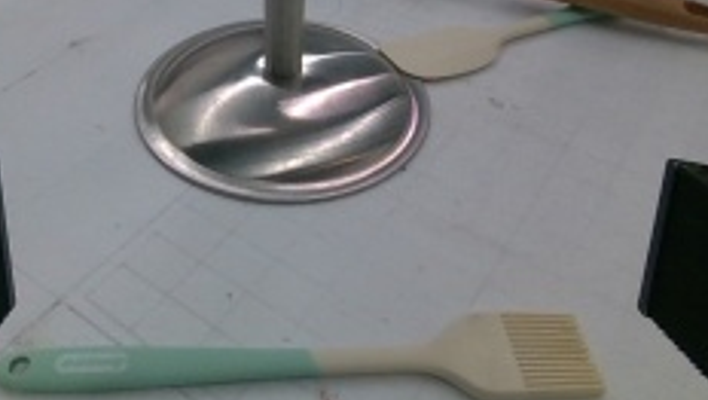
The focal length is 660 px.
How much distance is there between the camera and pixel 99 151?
295mm

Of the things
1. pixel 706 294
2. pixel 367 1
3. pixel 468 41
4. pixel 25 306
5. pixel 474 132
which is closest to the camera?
pixel 706 294

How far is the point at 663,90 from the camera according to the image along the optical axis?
14.59 inches

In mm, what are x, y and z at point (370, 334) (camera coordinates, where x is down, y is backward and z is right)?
(48, -245, 5)

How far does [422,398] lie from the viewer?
0.229 metres

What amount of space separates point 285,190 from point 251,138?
36 millimetres

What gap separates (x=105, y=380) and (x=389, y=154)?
0.158 metres

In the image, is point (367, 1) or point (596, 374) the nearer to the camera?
point (596, 374)

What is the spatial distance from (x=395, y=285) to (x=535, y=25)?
0.212 m

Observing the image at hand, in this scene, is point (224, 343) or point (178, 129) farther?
point (178, 129)

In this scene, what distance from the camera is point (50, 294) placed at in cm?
23.8

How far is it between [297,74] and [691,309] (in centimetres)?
25.3

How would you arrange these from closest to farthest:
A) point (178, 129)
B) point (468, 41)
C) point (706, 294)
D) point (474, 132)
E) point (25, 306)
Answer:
point (706, 294) → point (25, 306) → point (178, 129) → point (474, 132) → point (468, 41)

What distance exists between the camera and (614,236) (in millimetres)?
292

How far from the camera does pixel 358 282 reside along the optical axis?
0.260 meters

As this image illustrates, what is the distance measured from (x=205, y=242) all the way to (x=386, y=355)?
0.084 meters

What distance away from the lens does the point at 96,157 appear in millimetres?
292

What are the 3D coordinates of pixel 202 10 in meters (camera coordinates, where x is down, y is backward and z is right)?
(-0.116, -0.389, -0.093)

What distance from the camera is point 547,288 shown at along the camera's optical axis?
0.881 feet

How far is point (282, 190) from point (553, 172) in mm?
125

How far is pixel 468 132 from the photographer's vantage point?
0.330m

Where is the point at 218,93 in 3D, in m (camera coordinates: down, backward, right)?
(-0.054, -0.324, -0.069)

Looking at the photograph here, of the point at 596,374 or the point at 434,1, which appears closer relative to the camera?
the point at 596,374
